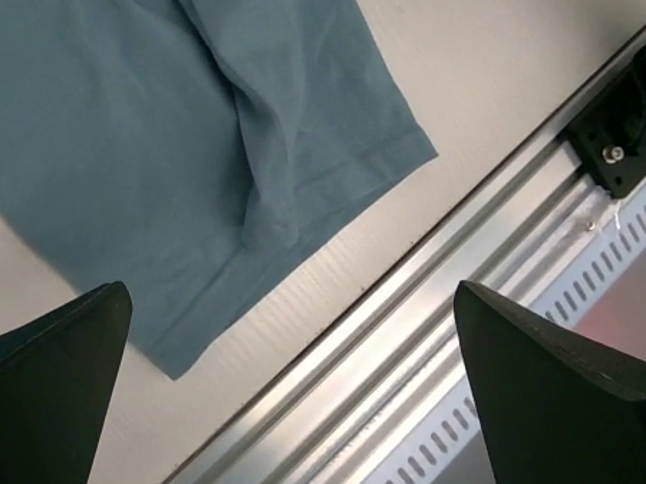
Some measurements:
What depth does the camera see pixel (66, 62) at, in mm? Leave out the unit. 280
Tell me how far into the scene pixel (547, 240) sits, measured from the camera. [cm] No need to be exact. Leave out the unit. 41
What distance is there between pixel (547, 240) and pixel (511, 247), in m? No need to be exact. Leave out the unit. 0.03
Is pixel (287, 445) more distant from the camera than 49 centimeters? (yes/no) No.
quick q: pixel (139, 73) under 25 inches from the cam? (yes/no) Yes.
